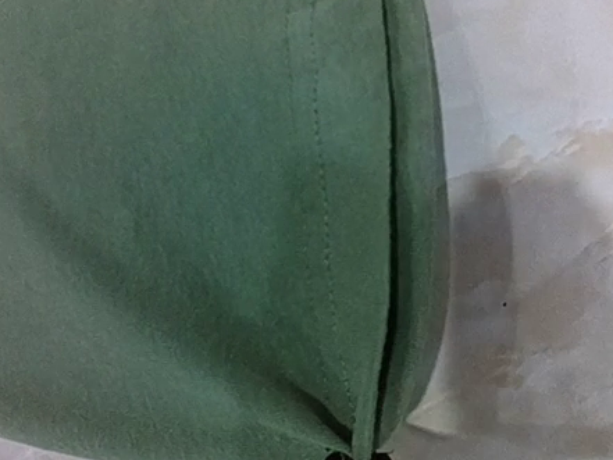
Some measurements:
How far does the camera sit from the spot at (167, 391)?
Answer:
The spot at (167, 391) sits about 4.8 inches away.
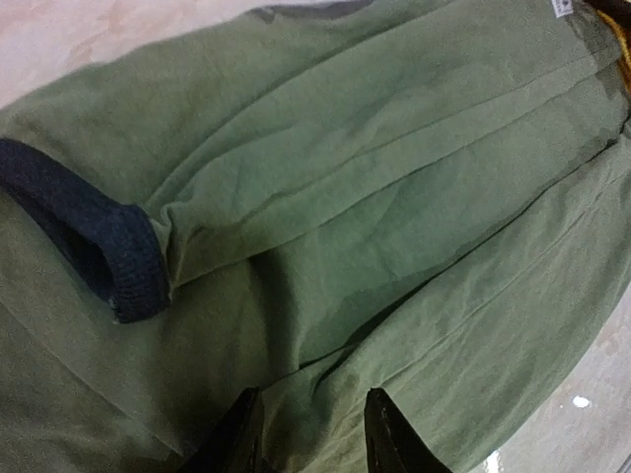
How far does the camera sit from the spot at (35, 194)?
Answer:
The spot at (35, 194) sits about 3.4 inches away.
